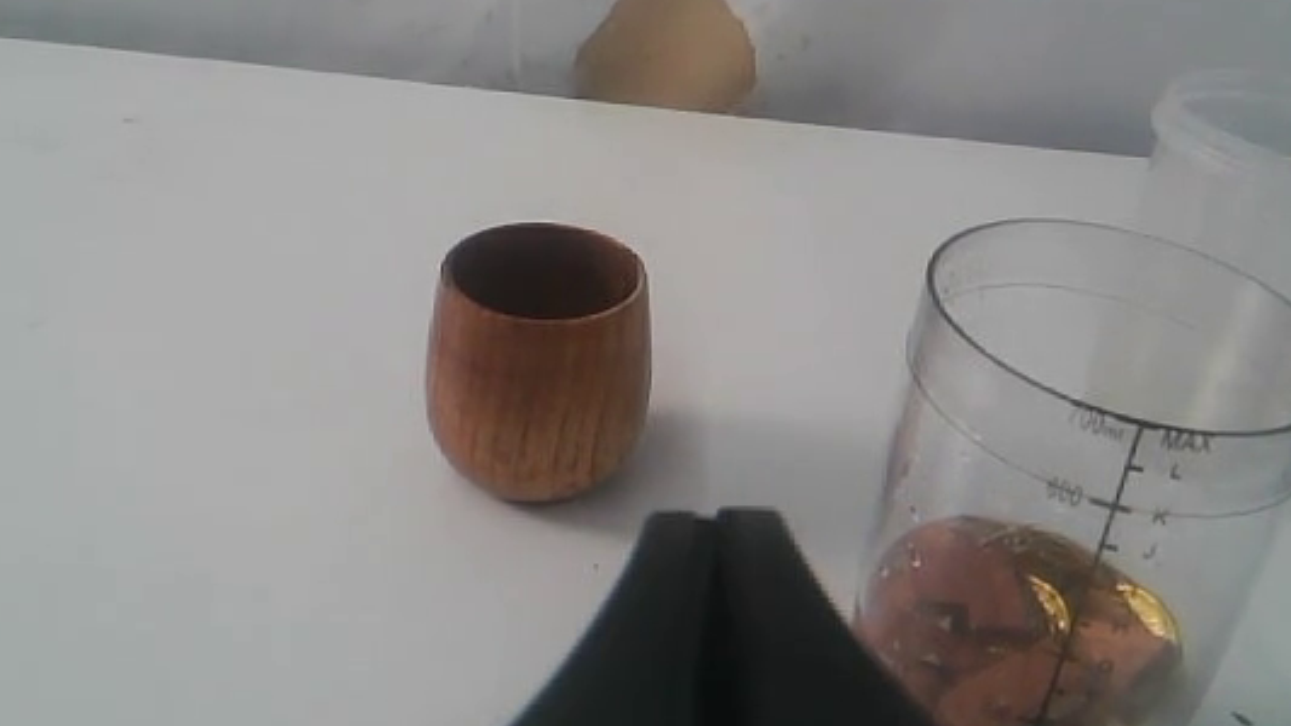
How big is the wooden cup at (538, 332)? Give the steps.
Real size ≈ 9.4 cm
Edge pixels: (538, 223), (538, 502)
Size in pixels = 502 - 223 = 279 px
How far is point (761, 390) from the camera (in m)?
0.468
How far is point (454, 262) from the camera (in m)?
0.374
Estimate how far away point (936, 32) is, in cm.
73.9
